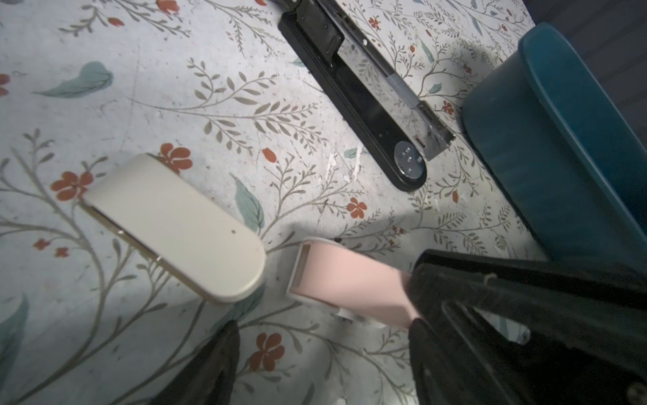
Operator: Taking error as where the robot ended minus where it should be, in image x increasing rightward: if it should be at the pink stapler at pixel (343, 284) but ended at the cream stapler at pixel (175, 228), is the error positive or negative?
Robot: negative
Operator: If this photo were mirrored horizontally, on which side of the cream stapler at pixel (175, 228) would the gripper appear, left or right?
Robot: left
